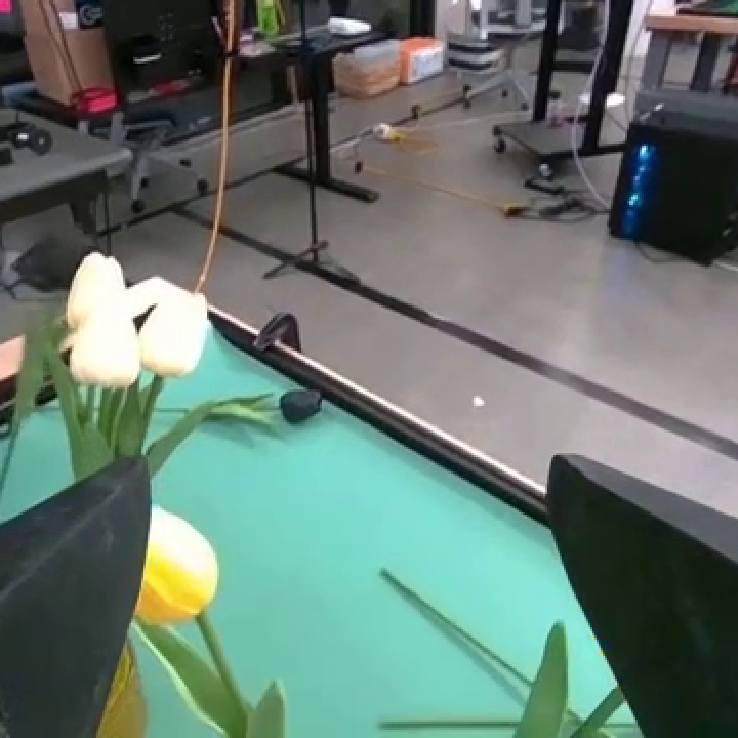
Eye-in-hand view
**Relative to the long green leaf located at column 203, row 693, is a rightward gripper move in the camera view a move away from or toward it?
A. toward B. away from**
B. away from

**Suppose the image is cut down the middle and the two halves trade places. Would the long green leaf then sit in the right-hand half?
A. yes B. no**
A. yes

